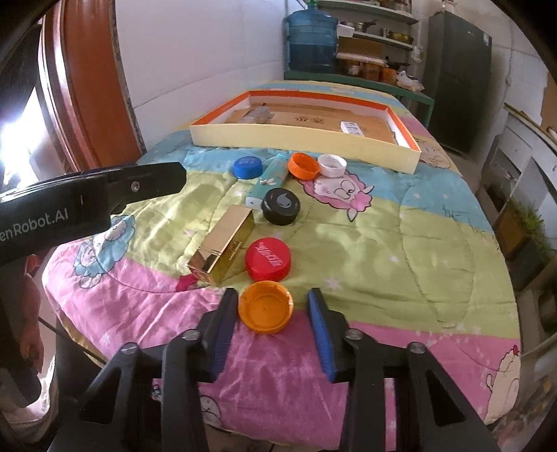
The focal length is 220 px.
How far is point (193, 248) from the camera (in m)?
0.156
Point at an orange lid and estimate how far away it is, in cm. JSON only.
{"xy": [265, 306], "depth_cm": 11.9}
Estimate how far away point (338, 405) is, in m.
0.082
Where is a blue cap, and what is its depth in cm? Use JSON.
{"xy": [248, 167], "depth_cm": 20.4}
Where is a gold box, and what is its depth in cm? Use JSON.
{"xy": [209, 264], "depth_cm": 12.5}
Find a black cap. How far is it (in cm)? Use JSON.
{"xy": [281, 204], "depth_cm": 16.0}
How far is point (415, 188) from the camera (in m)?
0.198
